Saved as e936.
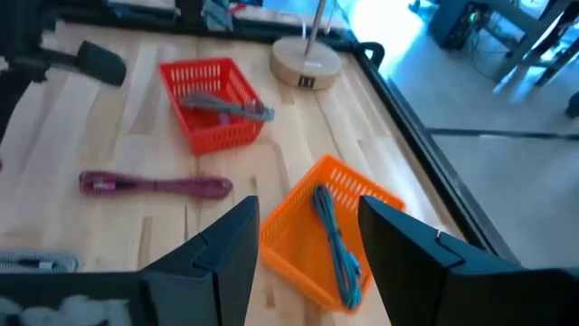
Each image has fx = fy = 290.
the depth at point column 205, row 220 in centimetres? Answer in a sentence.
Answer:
Looking through the camera, point column 205, row 220 is about 33.4 cm away.
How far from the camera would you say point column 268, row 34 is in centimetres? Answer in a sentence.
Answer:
The estimated depth of point column 268, row 34 from the camera is 62.2 cm.
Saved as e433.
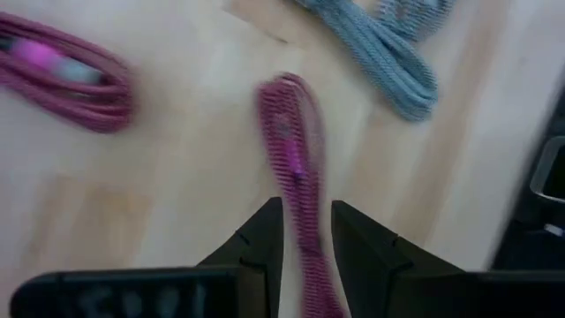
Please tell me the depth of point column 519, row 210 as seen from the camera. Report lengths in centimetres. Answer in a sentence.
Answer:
The distance from the camera to point column 519, row 210 is 19.7 cm.
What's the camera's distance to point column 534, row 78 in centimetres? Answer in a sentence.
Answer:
From the lens, point column 534, row 78 is about 17.8 cm away.
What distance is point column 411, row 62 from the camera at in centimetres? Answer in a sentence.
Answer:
The camera is separated from point column 411, row 62 by 14.5 cm.
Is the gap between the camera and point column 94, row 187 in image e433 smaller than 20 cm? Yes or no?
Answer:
Yes.
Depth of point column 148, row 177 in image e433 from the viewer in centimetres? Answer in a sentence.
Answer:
The estimated depth of point column 148, row 177 in image e433 from the camera is 12.1 cm.
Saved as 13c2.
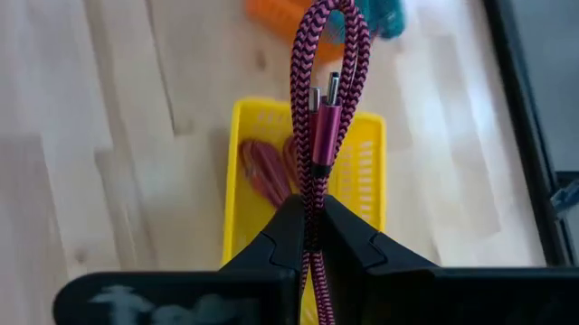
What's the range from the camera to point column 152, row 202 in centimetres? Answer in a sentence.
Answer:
The depth at point column 152, row 202 is 22.4 cm.
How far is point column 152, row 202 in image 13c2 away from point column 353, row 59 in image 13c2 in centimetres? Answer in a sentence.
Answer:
Measured in 3D, the distance from point column 152, row 202 in image 13c2 to point column 353, row 59 in image 13c2 is 19.5 cm.
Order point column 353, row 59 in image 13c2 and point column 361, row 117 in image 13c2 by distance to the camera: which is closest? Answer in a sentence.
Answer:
Of point column 353, row 59 in image 13c2 and point column 361, row 117 in image 13c2, the camera is closer to point column 353, row 59 in image 13c2.
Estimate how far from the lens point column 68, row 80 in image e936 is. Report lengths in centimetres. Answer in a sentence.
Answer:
The distance from the camera to point column 68, row 80 in image e936 comes out to 43.3 cm.
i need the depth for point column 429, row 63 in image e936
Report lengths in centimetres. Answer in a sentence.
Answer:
The range from the camera to point column 429, row 63 in image e936 is 274.0 cm.
